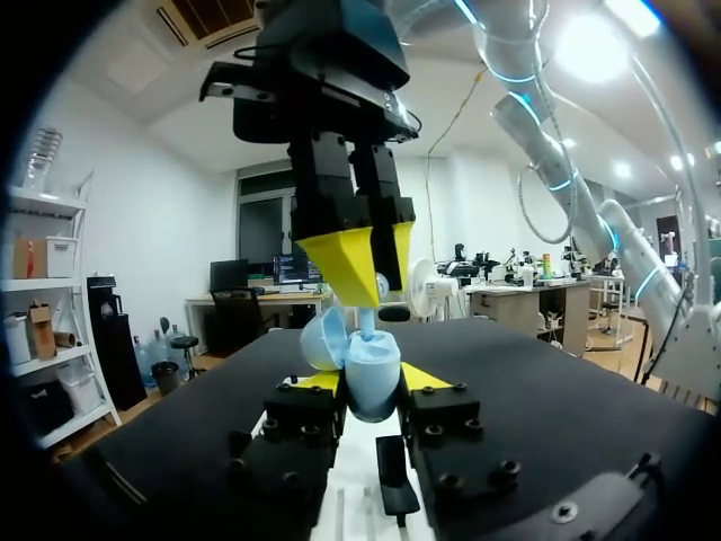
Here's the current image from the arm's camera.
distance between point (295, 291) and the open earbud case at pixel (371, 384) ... 2.37 meters.
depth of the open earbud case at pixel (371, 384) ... 0.09 meters.
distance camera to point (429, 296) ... 1.24 meters.
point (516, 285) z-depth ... 1.49 meters.
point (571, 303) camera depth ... 1.31 meters.
